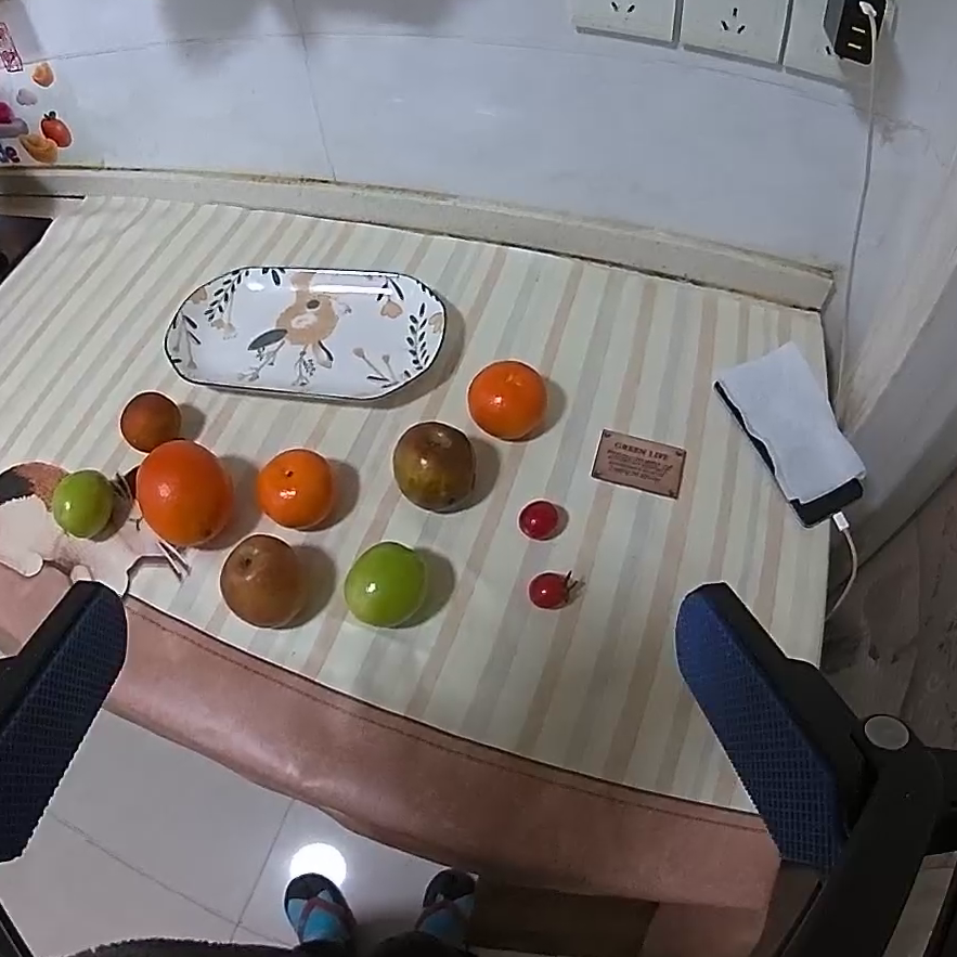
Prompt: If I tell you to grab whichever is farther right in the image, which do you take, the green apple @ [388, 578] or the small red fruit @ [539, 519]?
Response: The small red fruit

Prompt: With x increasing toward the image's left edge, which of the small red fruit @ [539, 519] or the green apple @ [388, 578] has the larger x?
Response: The green apple

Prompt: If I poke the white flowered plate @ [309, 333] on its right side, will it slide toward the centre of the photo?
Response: No

